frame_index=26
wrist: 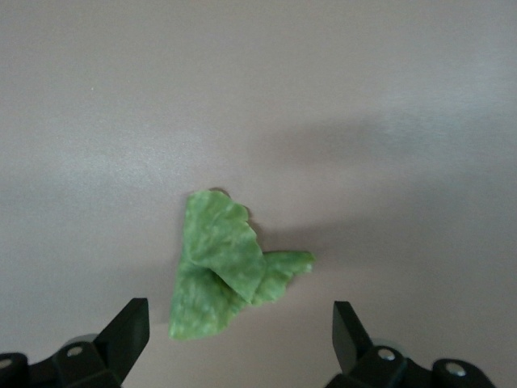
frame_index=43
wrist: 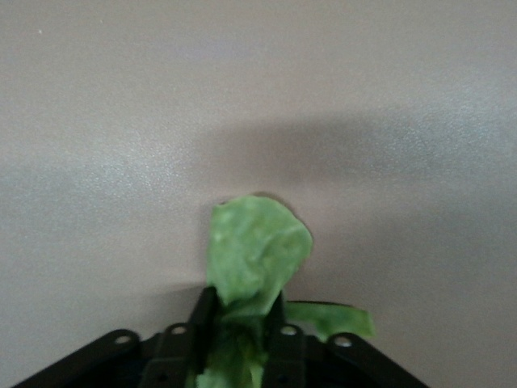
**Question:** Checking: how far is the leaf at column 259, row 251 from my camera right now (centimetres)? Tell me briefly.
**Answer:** Looks like 14.0 cm.

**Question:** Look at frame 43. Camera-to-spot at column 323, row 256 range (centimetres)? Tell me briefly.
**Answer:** Approximately 15.7 cm.

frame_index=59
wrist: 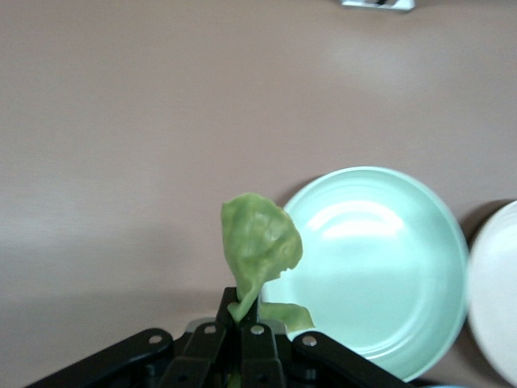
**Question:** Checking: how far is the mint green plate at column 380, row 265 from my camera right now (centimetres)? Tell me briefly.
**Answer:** That's 30.0 cm.

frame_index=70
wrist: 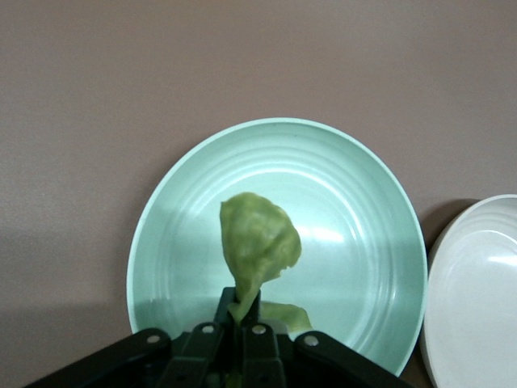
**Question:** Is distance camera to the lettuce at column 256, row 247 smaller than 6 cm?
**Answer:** No

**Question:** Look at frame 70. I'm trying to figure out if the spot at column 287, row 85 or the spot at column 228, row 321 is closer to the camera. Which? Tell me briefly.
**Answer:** The spot at column 228, row 321.

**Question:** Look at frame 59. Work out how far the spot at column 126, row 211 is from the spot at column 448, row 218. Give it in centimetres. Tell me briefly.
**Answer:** Roughly 30.2 cm.

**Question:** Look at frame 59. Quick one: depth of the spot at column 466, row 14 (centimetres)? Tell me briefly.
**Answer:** Its depth is about 35.0 cm.

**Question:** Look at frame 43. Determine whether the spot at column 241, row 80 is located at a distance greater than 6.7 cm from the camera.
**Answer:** Yes

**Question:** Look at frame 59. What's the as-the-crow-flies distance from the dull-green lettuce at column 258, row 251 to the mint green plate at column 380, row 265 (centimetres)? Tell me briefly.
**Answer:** Straight line: 19.0 cm.

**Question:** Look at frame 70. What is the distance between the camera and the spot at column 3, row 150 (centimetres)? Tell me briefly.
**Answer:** Looks like 17.7 cm.

